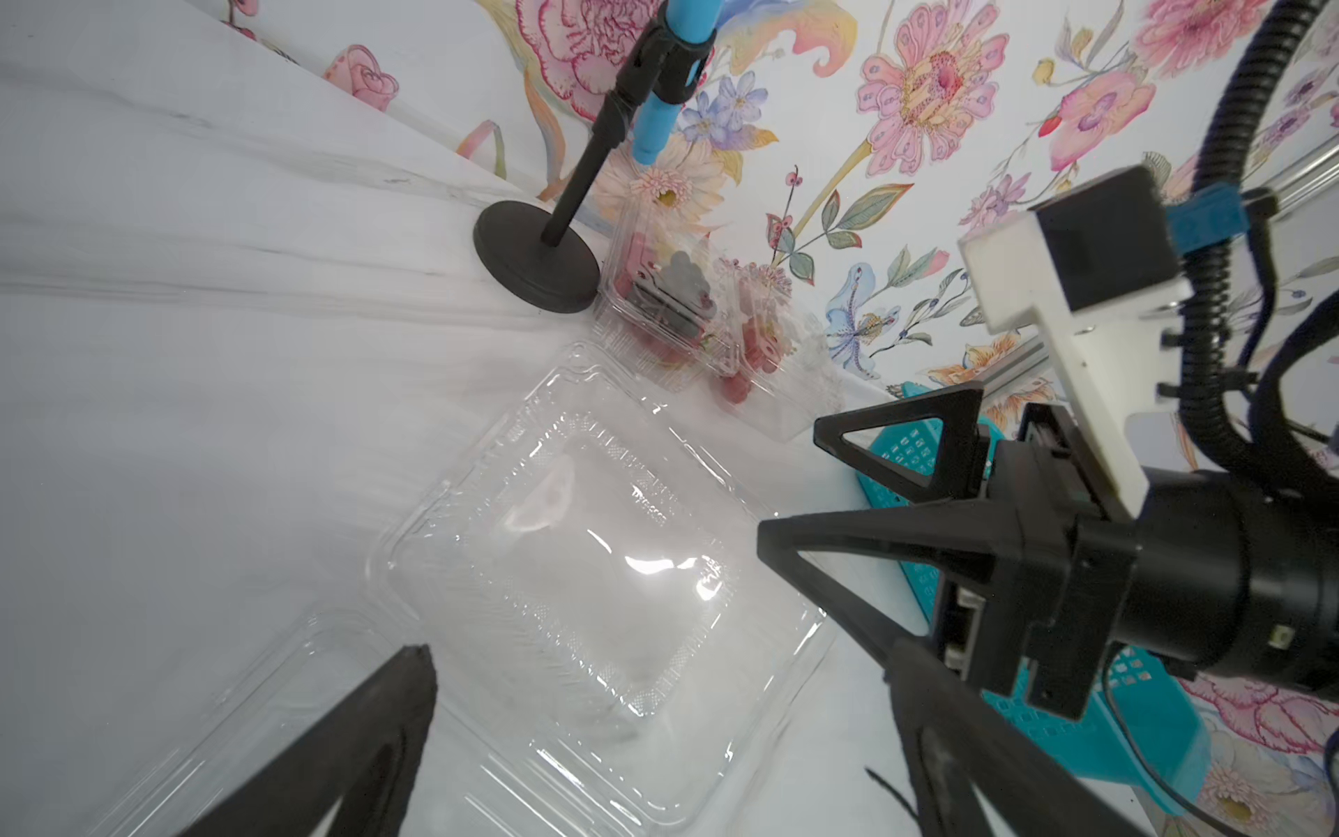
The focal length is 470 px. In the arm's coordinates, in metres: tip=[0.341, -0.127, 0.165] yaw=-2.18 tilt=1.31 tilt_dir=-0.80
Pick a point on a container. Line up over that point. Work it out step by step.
Container: pixel (579, 551)
Going straight down, the gripper lands at: (439, 787)
Error right in the image: about 0.046 m
Error up in the image: about 0.109 m
Image right, in the arm's axes = (cos(yaw), sin(yaw)) = (cos(-2.18), sin(-2.18)) = (-0.572, -0.820)
Image up, in the arm's axes = (-sin(yaw), cos(yaw)) = (0.820, -0.572)
Move = error right * image right + error up * image up = 0.046 * (-0.572, -0.820) + 0.109 * (0.820, -0.572) = (0.063, -0.100) m
Goal = tip + move = (0.341, -0.127) + (0.063, -0.100) = (0.404, -0.227) m
Length of the move = sqrt(0.063^2 + (-0.100)^2) = 0.118 m
Lined up to begin with (within 0.02 m)? 0.118 >= 0.02, so no
